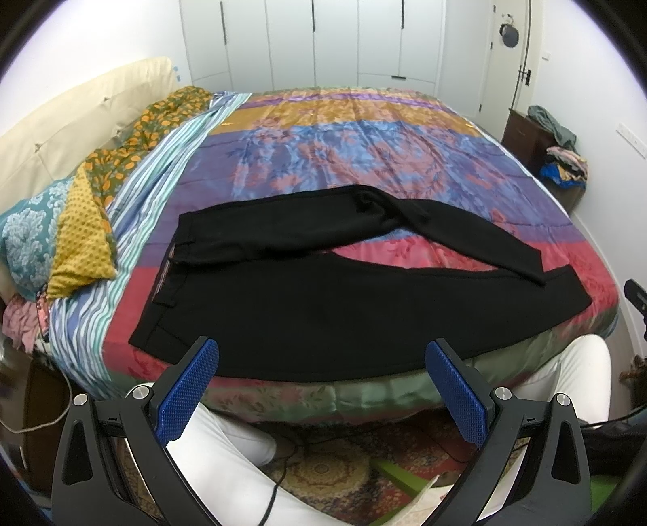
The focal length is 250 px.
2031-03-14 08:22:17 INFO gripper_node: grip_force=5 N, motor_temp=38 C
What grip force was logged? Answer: The logged grip force was 5 N.
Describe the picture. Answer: Black pants lie on a bed with a colorful striped cover in a white-walled bedroom, with two gripper fingers in front and someone's white-clothed legs below.
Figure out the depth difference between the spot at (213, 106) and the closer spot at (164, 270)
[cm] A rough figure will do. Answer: By about 68 cm.
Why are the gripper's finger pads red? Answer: They aren't red; they're blue.
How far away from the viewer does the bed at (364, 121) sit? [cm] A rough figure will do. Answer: 87 cm.
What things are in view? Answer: Bed, black pants, pillows, wardrobe, door, rug, gripper fingers, legs
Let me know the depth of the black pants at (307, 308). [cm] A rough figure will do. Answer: Estimated at 37 cm.
